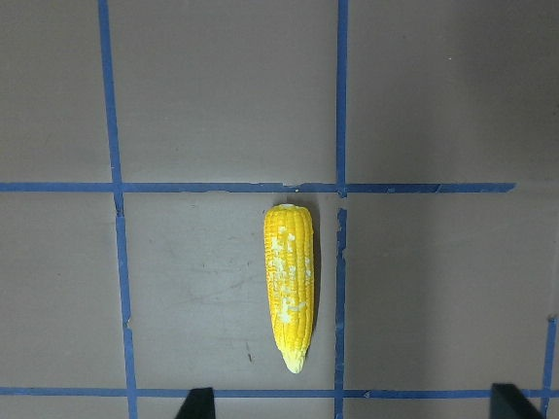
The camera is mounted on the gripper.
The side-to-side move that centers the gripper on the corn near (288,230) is 3.8 cm to the left.
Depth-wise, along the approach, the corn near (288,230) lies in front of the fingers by 29.1 cm.
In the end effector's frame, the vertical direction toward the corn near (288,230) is up.
